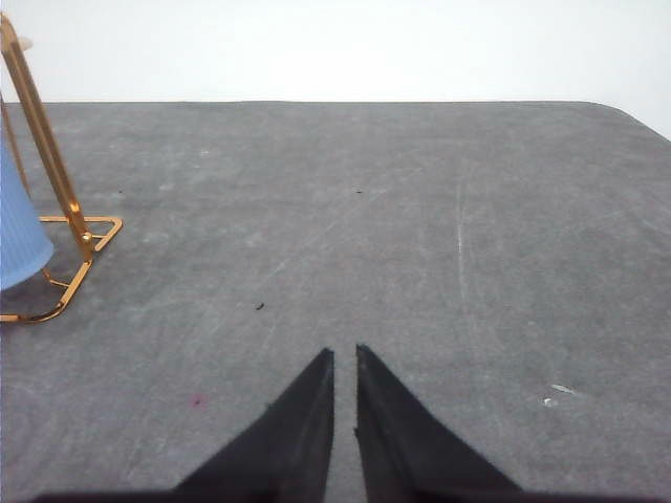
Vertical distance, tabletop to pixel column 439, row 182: 0.0 cm
